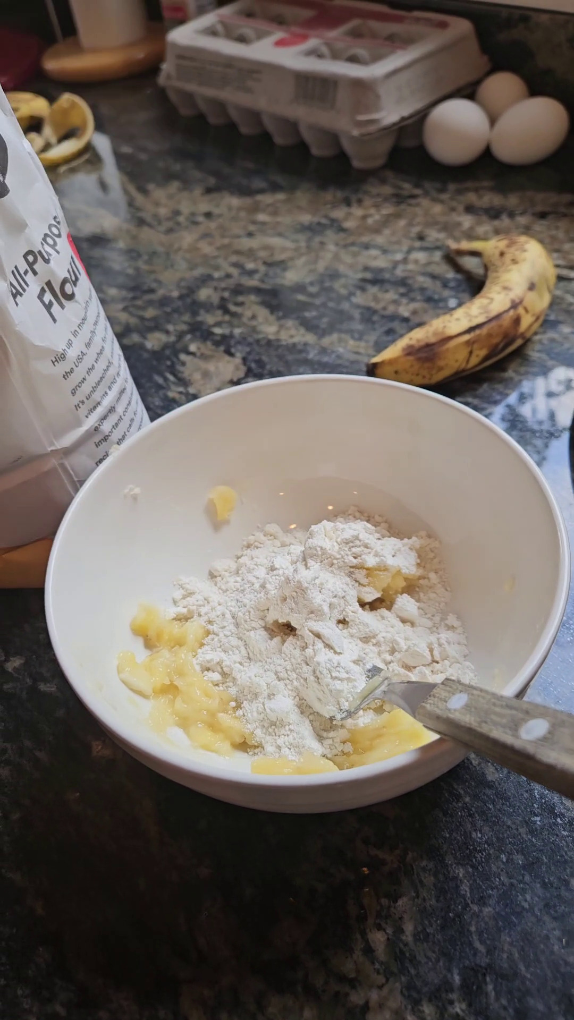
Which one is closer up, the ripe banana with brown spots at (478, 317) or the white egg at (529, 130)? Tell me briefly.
That would be the ripe banana with brown spots.
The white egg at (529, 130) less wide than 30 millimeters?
No
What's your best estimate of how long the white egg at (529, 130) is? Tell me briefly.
58 millimeters.
